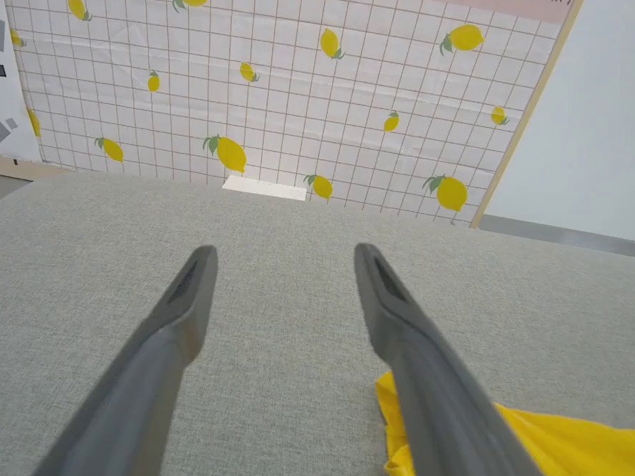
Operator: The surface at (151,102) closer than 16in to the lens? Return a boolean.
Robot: False
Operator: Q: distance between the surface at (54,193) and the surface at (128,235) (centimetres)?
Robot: Around 13.9cm.
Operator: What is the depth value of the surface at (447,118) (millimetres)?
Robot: About 854mm from the camera.
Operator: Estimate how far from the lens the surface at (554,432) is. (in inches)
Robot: About 9.0in from the camera.
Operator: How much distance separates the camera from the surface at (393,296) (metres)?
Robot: The surface at (393,296) sits about 0.088m away.
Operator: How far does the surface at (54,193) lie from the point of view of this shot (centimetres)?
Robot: Close to 36.1cm.
